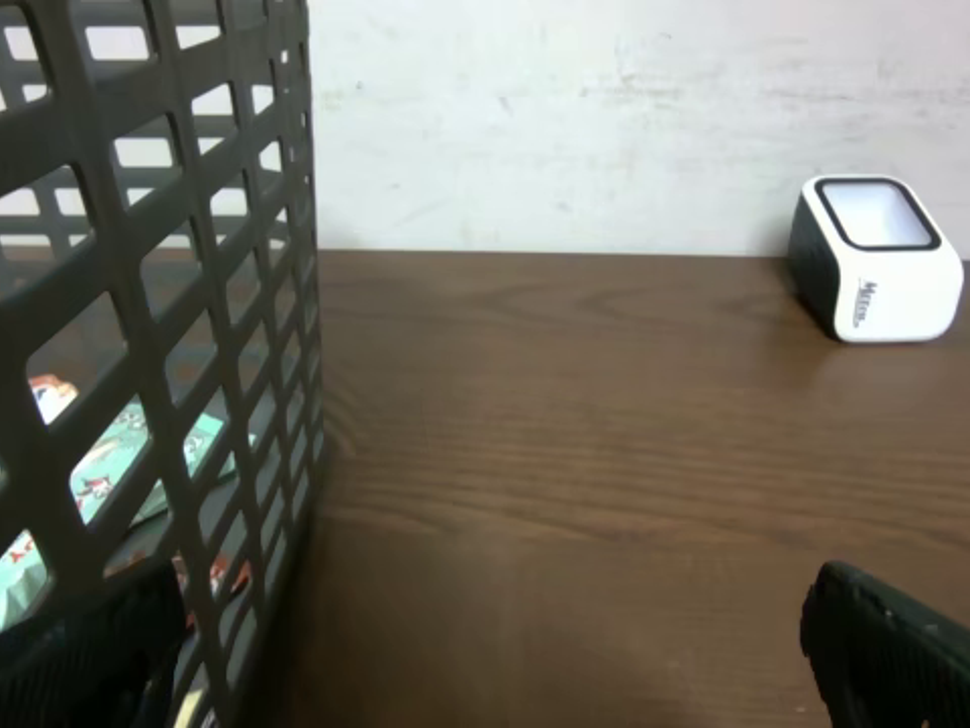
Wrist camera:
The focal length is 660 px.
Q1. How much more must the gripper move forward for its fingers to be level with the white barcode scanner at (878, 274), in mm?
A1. about 355 millimetres

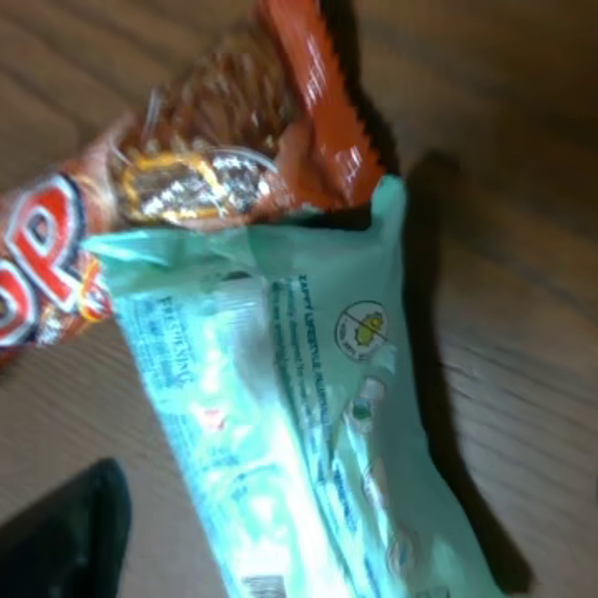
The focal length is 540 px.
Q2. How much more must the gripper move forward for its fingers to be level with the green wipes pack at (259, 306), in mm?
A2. about 30 millimetres

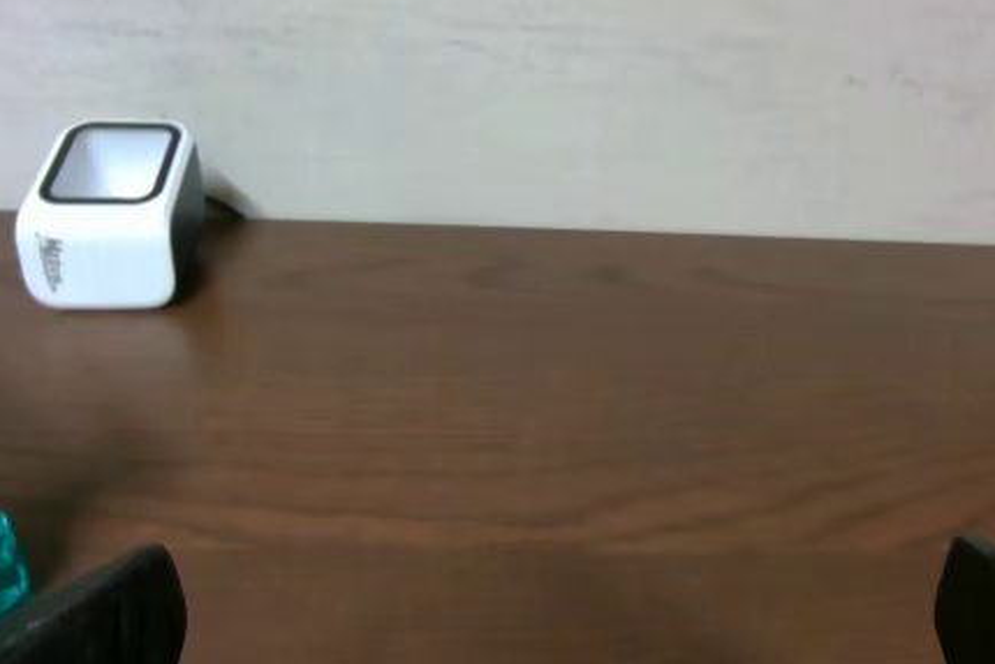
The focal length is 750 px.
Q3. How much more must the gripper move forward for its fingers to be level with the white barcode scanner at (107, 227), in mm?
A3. about 356 millimetres

